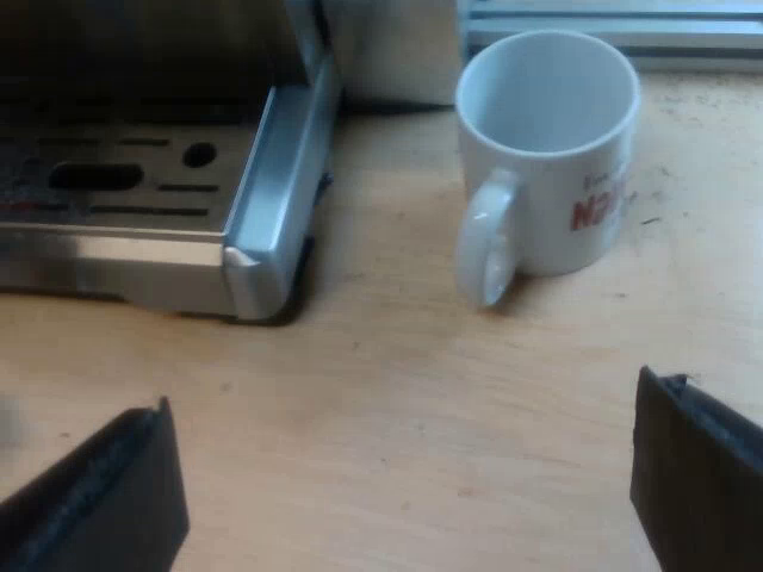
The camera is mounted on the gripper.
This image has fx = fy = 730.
Edge to edge, the white mug at <549, 155> spans 7.3 cm.
The span of the white mug at <549, 155> along its longest direction is 11.9 cm.
